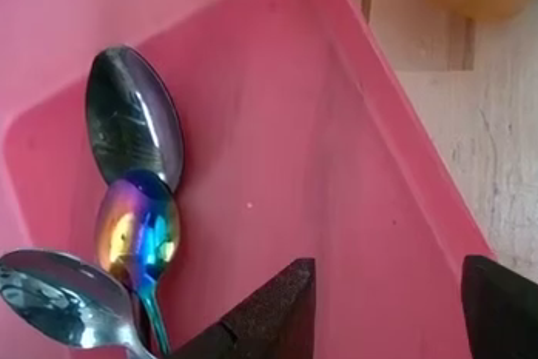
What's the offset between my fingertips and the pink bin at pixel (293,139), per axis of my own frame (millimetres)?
I'd say 31 millimetres to the left, 3 millimetres up and 109 millimetres forward.

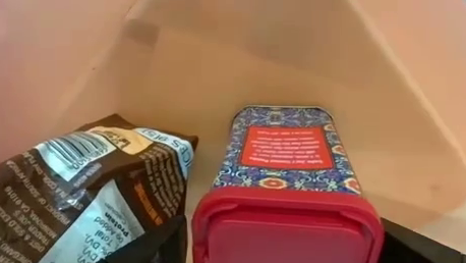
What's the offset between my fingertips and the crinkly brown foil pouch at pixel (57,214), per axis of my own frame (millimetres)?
I'd say 67 millimetres to the left, 12 millimetres up and 10 millimetres back.

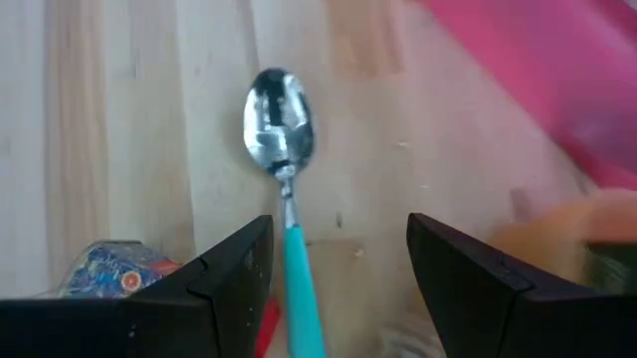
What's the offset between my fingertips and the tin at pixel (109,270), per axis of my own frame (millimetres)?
I'd say 94 millimetres to the left, 24 millimetres down and 11 millimetres forward.

